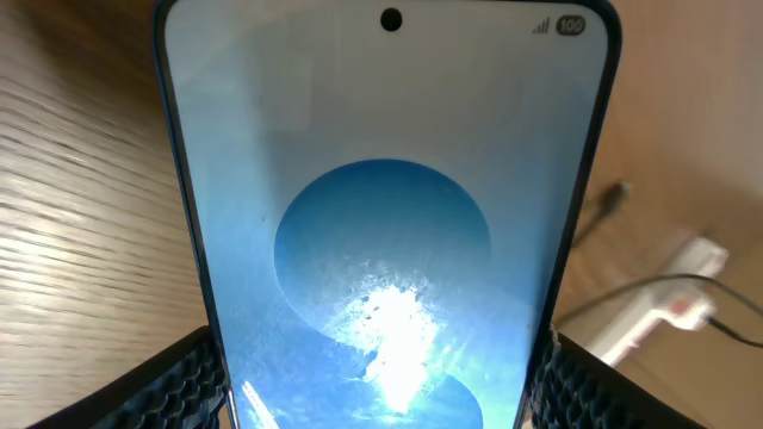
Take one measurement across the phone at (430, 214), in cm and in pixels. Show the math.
Real size ~ 7.7 cm
Endpoints: (187, 214), (577, 214)
Apparent size = 577 - 187 = 390 px
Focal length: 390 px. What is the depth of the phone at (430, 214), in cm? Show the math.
Depth = focal length * real size / apparent size = 390 * 7.7 / 390 = 7.7 cm
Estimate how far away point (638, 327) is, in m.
0.488
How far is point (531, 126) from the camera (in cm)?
7.0
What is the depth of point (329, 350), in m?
0.089
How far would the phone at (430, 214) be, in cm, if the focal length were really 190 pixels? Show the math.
Depth = focal length * real size / apparent size = 190 * 7.7 / 390 = 3.8 cm
